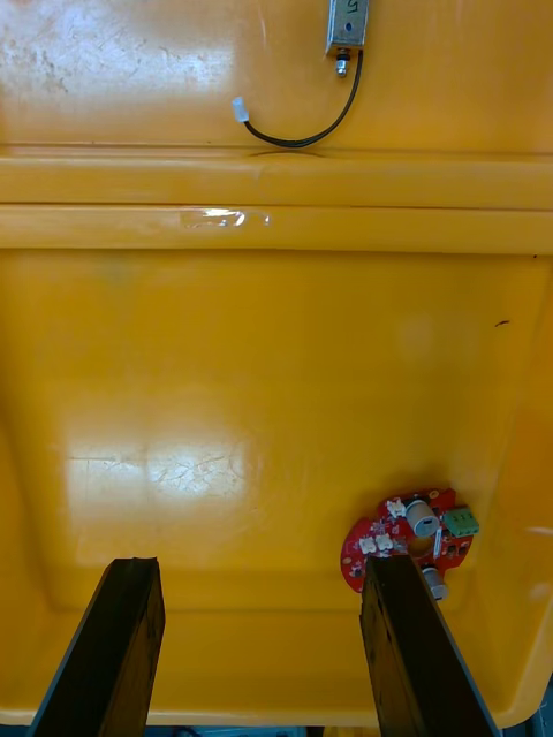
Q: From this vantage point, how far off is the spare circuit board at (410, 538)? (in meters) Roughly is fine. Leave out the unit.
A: 0.28
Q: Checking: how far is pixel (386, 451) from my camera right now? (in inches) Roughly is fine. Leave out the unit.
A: 11
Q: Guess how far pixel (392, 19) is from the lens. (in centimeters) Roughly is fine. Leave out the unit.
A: 19
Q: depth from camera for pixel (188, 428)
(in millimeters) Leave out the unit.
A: 267
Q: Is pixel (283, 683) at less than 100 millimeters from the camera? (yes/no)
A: no
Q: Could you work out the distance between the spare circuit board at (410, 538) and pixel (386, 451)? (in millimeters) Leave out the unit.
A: 61
